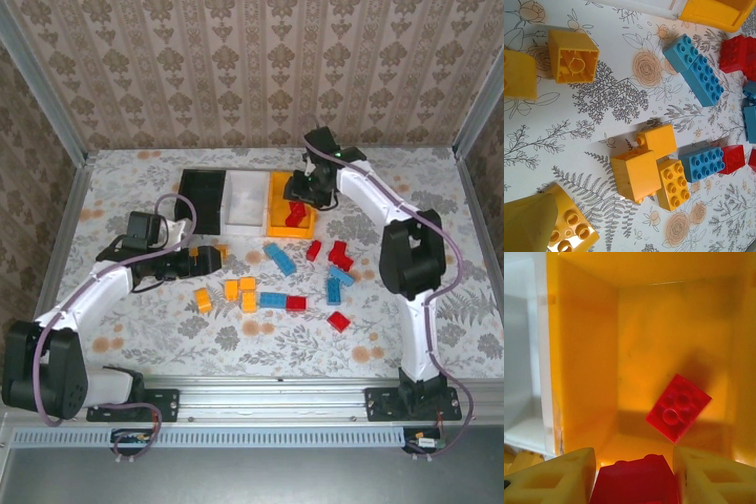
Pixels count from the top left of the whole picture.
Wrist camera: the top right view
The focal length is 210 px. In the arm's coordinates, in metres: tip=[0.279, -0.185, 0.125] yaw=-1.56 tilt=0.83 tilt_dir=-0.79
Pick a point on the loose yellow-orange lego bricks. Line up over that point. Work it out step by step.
Loose yellow-orange lego bricks: pixel (652, 167)
Going straight down, the gripper lands at: (579, 175)
Offset right in the image ≈ 0.057 m
Offset up in the image ≈ 0.004 m
Image right, in the arm's axes = (cos(yaw), sin(yaw)) = (cos(-1.56), sin(-1.56)) = (0.011, -1.000)
Image up, in the arm's axes = (-sin(yaw), cos(yaw)) = (1.000, 0.011)
Move = offset right × image right + offset up × image up = 0.057 × (0.011, -1.000) + 0.004 × (1.000, 0.011) = (0.005, -0.057) m
Goal = tip + move = (0.279, -0.185) + (0.005, -0.057) = (0.284, -0.242) m
Length of the move = √(0.005² + (-0.057)²) = 0.057 m
Already lined up (within 0.02 m)? 0.057 ≥ 0.02, so no
